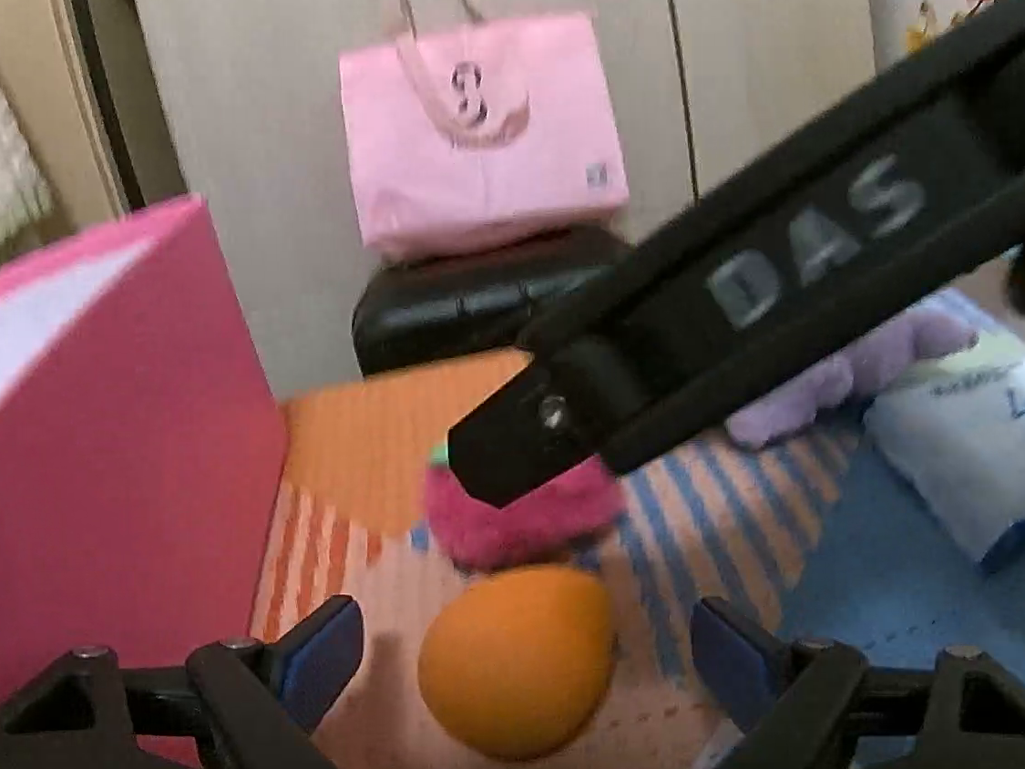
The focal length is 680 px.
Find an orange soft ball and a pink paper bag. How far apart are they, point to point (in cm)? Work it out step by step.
Orange soft ball: pixel (515, 661), depth ~ 13.1 cm
Pink paper bag: pixel (479, 130), depth ~ 72.0 cm
Gap across the image ~ 40.8 cm
Depth gap = 72.0 - 13.1 = 58.9 cm
Straight-line distance = sqrt(gap across the image**2 + depth gap**2) = sqrt(40.8**2 + 58.9**2) = 71.7 cm
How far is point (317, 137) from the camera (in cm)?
79.2
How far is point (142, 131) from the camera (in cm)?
91.0
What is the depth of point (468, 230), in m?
0.753
